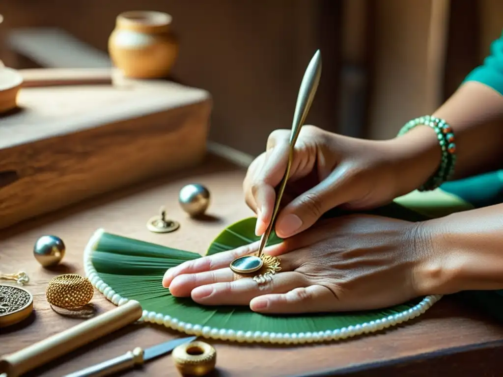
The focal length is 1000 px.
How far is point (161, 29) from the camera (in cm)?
98.9
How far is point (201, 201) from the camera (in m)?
0.822
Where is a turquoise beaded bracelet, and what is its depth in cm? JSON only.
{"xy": [444, 146], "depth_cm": 82.4}
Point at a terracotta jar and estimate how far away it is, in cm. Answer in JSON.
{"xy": [143, 44], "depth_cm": 98.6}
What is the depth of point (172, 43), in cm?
100.5
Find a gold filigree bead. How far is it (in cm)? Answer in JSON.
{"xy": [69, 291], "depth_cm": 67.1}
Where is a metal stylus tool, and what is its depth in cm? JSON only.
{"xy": [296, 126], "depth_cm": 73.3}
